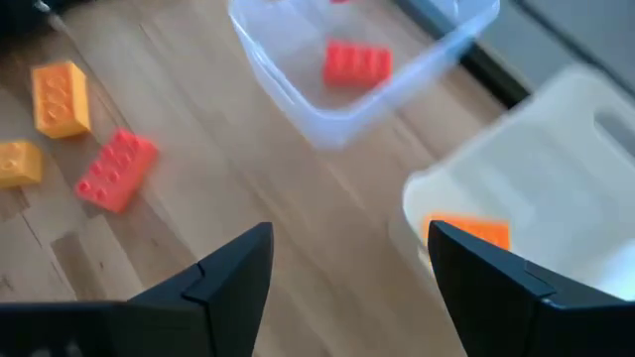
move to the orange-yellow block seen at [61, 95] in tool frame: 0.249 m to the left, then 0.025 m up, then 0.200 m forward.
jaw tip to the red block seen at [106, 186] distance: 0.245 m.
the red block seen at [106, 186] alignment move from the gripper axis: 0.190 m to the left, then 0.043 m down.
